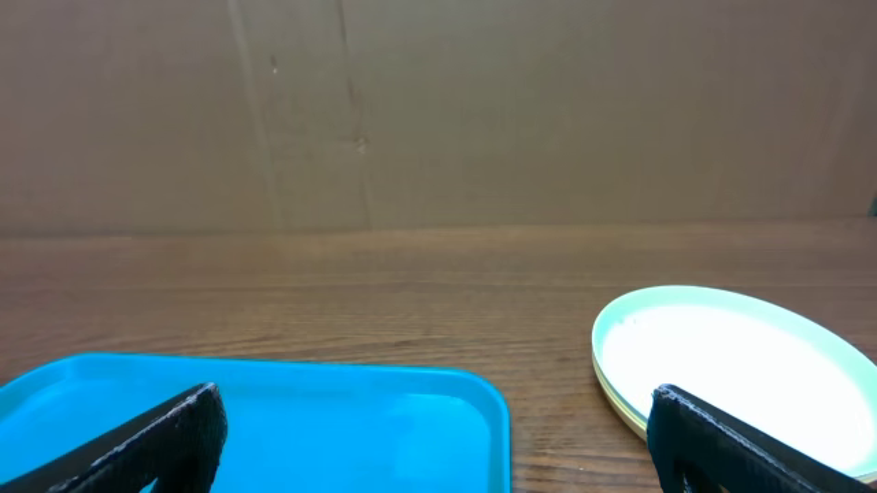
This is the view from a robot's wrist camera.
(1) To center the gripper on the blue plate located at (x=343, y=426), go left or right?
Solution: Looks like left.
(2) Where does the blue plate located at (x=343, y=426) lie vertically with respect to the gripper's line of approach, according to the wrist camera?
Solution: 7.2 inches down in the wrist view.
(3) How far does the arm still need to advance before the fingertips are even with the blue plate located at (x=343, y=426)?
Solution: 6.5 inches from the fingertips.
(4) So is the top plate located at (x=705, y=340) left of the fingers, or right of them?
Solution: I'm going with right.
